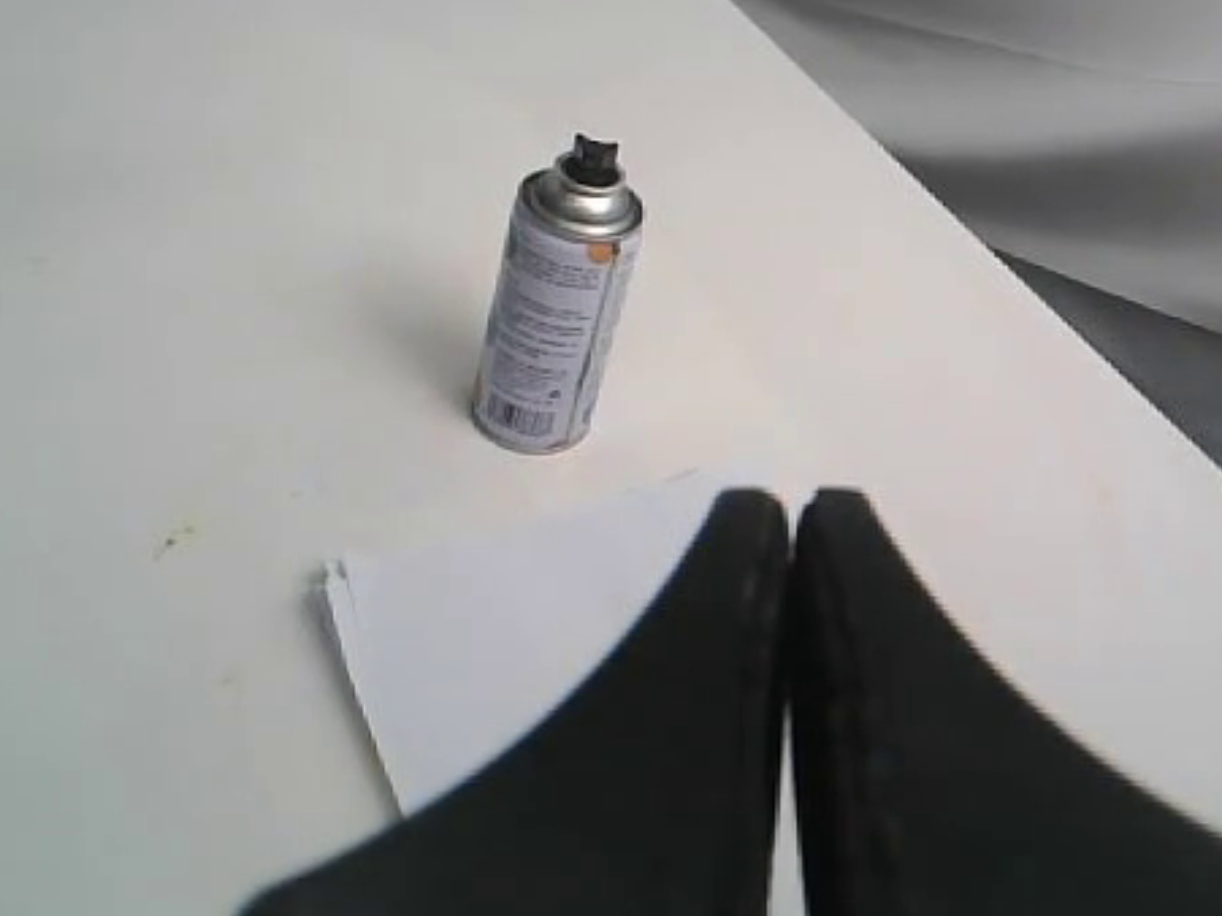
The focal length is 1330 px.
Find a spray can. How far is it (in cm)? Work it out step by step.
Pixel: (573, 239)
Edges: (500, 281), (618, 310)
Apparent size = √((618 − 500)² + (310 − 281)²) = 122 px
Real size ≈ 5.4 cm
Distance = focal length × real size ÷ apparent size = 1330 × 5.4 ÷ 122 = 58.9 cm
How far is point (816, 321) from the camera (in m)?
0.794
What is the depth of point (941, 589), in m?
0.644
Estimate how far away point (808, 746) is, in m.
0.098
